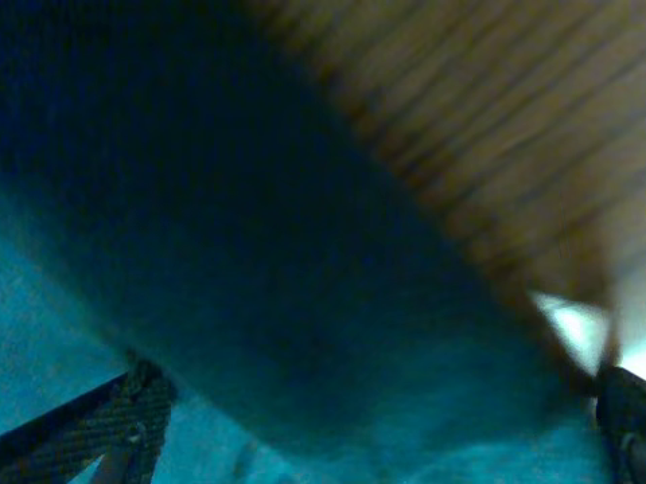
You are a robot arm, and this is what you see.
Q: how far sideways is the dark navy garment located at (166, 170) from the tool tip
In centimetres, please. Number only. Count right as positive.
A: -3.9
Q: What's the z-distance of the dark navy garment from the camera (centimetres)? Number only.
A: 7.9
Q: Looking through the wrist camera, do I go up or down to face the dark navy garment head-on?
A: up
